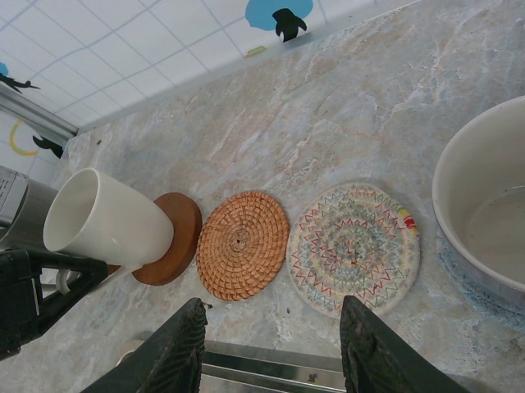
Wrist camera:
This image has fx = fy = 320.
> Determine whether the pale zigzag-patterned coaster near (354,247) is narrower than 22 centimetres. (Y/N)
Y
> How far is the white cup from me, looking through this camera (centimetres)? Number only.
27.8
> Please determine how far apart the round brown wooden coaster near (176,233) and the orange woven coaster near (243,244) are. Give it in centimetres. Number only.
9.0
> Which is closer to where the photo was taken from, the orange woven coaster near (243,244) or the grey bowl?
grey bowl
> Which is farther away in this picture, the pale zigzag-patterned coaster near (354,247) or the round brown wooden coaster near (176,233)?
round brown wooden coaster
